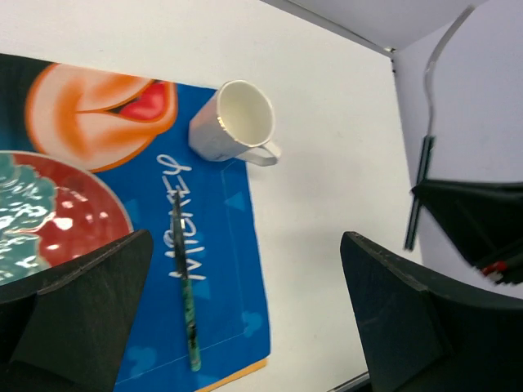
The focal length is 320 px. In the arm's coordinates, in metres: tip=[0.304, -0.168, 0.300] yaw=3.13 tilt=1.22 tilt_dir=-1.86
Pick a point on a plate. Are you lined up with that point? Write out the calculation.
Plate: pixel (49, 212)
Spot straight below the gripper: (112, 262)
Offset right in the image ≈ -0.071 m
Offset up in the image ≈ 0.048 m
Image right, in the arm's axes = (cos(yaw), sin(yaw)) = (cos(3.13), sin(3.13)) = (-1.000, 0.012)
Image up, in the arm's axes = (-sin(yaw), cos(yaw)) = (-0.012, -1.000)
Move = offset right × image right + offset up × image up = -0.071 × (-1.000, 0.012) + 0.048 × (-0.012, -1.000) = (0.070, -0.049) m
Goal = tip + move = (0.304, -0.168) + (0.070, -0.049) = (0.374, -0.217) m
Distance to move = √(0.070² + (-0.049)²) = 0.085 m
Lined up (within 0.02 m)? 0.085 ≥ 0.02, so no
